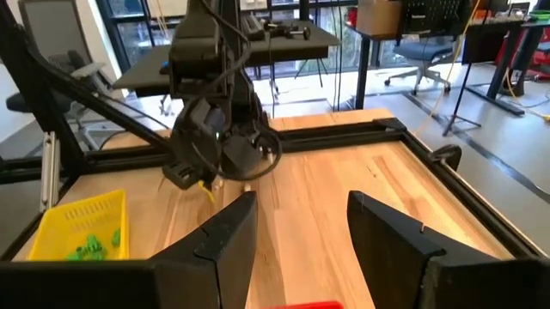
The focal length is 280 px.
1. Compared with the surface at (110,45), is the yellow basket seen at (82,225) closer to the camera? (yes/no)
Yes.
